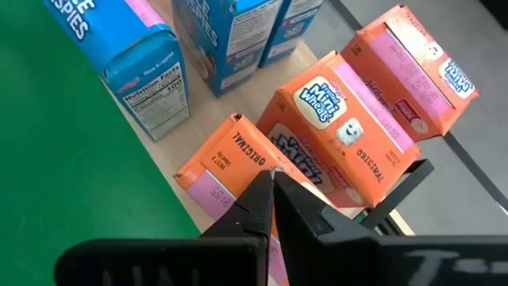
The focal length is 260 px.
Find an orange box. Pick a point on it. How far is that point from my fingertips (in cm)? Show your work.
Where the fingertips would meet: at (278, 186), depth ≈ 10.9 cm
Orange box: at (415, 79), depth ≈ 14.0 cm
Forward = object depth − fingertip depth = 14.0 − 10.9 = 3.1 cm
Right of the fingertips ≈ 7.8 cm
Down from the fingertips ≈ -5.3 cm
Straight-line distance = √(forward² + right² + down²) = √(3.1² + 7.8² + (-5.3)²) = 9.9 cm
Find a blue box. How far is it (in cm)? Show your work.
Pixel: (125, 40)
Opposite edges: (98, 73), (164, 21)
Span in pixels = √((164 − 98)² + (73 − 21)²) = 84 px
Actual span ≈ 3.8 cm
Distance from the camera = focal length × actual span / span in pixels = 260 × 3.8 / 84 = 11.8 cm
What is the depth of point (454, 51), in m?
1.651
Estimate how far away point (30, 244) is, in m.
0.313
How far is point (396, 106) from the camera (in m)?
0.154
